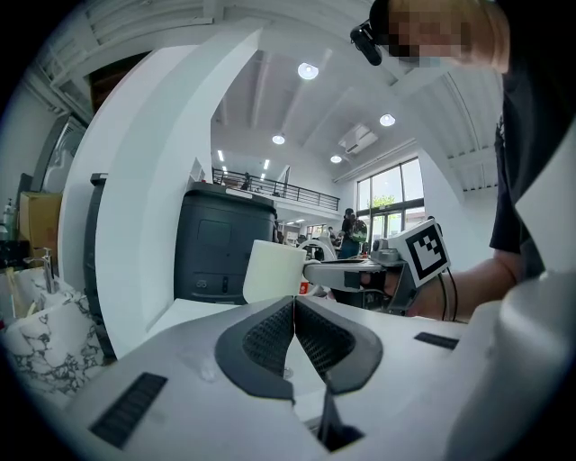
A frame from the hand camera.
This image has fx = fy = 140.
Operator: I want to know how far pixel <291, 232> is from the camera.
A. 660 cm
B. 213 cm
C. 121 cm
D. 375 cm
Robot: A.
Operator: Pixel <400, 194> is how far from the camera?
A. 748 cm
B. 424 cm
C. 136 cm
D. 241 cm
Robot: B.
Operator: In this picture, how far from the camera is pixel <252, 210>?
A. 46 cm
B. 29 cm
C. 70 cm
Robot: C.
